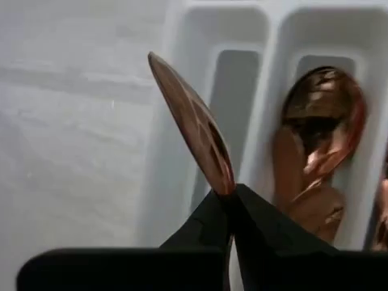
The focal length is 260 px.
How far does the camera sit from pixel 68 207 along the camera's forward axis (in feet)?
0.83

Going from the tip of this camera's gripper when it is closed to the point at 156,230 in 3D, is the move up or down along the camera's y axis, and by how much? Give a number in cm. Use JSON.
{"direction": "down", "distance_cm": 3.7}

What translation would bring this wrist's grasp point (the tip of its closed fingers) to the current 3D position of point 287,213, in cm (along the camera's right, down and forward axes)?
(3.7, 1.9, 3.4)

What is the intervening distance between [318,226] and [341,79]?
0.258 feet

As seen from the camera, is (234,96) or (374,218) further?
(234,96)

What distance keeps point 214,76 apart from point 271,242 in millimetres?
151

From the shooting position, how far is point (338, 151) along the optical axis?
0.13m

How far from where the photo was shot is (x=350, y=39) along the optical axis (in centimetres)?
12.9

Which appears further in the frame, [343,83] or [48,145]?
[48,145]

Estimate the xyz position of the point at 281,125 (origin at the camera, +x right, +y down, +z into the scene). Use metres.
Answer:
(0.051, -0.012, 0.151)

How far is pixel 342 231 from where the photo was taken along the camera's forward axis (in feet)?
0.44

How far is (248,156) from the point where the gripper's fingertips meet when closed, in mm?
39

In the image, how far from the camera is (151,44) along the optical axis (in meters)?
0.22

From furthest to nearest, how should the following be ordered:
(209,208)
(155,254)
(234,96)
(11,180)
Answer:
(11,180), (234,96), (209,208), (155,254)

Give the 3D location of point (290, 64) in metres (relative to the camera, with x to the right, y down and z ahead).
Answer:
(0.056, -0.047, 0.148)

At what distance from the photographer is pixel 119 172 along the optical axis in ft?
0.76

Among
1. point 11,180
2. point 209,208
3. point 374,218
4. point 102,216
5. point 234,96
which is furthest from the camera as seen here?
point 11,180

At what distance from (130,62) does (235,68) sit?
0.10 metres

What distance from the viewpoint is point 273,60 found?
0.14m

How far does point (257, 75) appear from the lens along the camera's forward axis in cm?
17.8

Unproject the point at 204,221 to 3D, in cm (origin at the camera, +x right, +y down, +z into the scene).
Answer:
(0.3, 2.1, 7.0)

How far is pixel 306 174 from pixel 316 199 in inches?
0.55

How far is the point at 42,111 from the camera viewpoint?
272 millimetres

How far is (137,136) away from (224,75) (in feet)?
0.29

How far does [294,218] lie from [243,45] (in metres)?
0.12

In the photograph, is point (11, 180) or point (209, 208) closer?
point (209, 208)

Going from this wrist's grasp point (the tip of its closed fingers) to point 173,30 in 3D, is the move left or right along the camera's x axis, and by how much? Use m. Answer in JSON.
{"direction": "left", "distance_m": 0.028}
